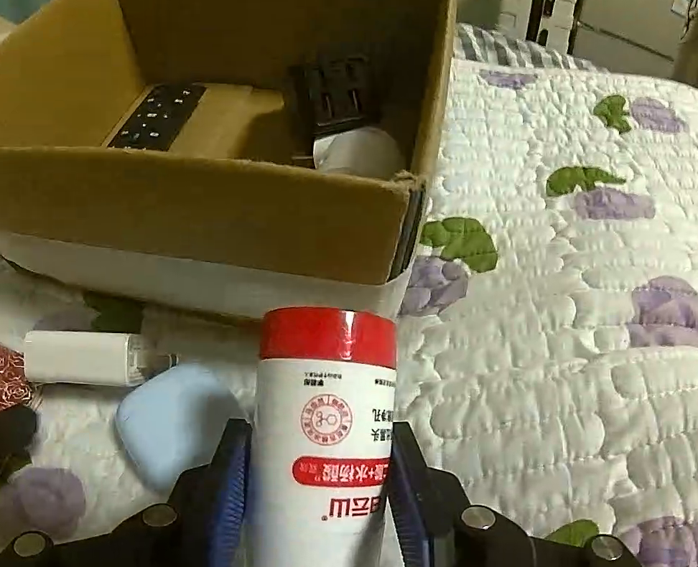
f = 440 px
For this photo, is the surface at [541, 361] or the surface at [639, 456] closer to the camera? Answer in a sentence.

Of the surface at [541, 361] and the surface at [639, 456], the one in front from the camera's view is the surface at [639, 456].

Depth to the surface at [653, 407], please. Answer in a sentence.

From the lens, the surface at [653, 407] is about 0.11 m away.

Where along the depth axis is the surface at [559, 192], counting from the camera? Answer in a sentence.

From where the picture was taken, the surface at [559, 192] is about 0.22 m away.

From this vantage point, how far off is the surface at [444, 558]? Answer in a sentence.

From the viewpoint of this photo, the surface at [444, 558] is 0.07 m away.

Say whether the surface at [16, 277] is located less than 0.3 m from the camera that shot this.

Yes.

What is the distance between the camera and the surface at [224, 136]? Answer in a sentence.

The camera's distance to the surface at [224, 136] comes out to 0.26 m.

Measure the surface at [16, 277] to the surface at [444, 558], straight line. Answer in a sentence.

The distance separating the surface at [16, 277] and the surface at [444, 558] is roughly 0.26 m.

